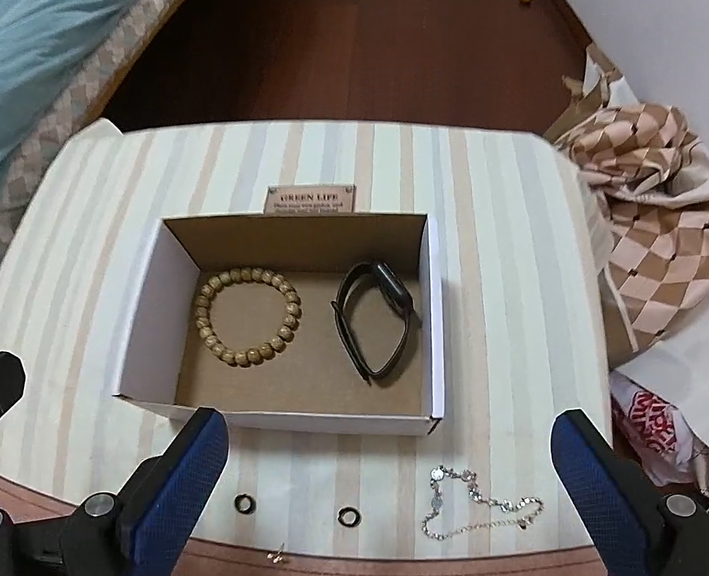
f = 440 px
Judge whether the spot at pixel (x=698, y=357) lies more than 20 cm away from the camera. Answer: Yes
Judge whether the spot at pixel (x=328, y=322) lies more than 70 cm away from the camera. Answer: No
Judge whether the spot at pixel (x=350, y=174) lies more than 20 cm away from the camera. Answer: Yes
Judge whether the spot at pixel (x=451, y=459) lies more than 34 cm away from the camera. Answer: No
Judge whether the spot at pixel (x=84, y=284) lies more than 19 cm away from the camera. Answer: Yes
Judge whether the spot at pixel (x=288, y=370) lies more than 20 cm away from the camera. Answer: Yes
